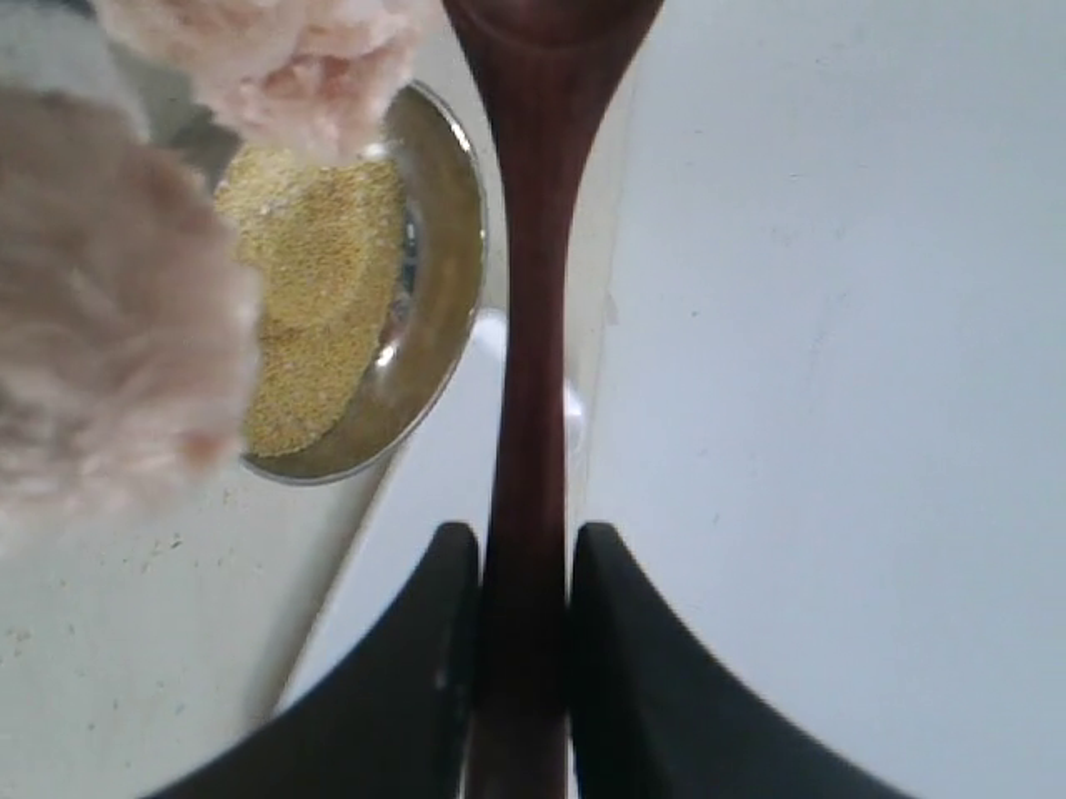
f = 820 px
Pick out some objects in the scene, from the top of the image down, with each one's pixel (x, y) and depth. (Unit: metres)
1. pink fluffy object: [318, 80]; 0.164 m
2. yellow grain: [325, 245]; 0.291 m
3. metal bowl: [440, 277]; 0.330 m
4. pink fluffy object: [129, 350]; 0.081 m
5. white tray: [445, 471]; 0.466 m

